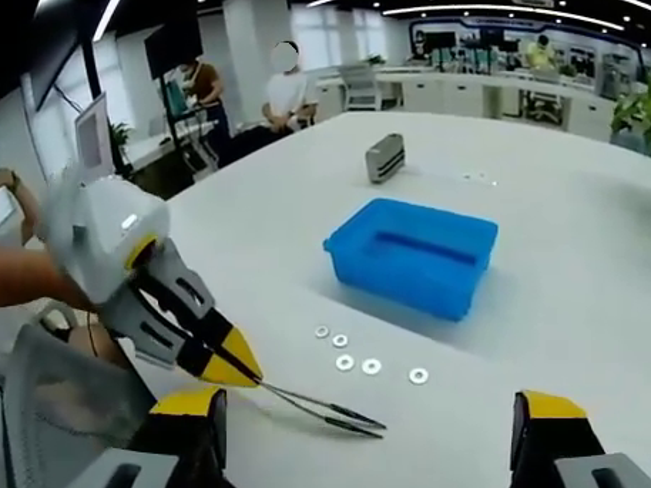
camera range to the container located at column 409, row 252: 36.8 cm
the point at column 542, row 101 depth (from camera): 320.5 cm
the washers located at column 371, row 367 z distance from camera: 25.1 cm
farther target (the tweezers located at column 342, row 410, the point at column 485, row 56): the point at column 485, row 56
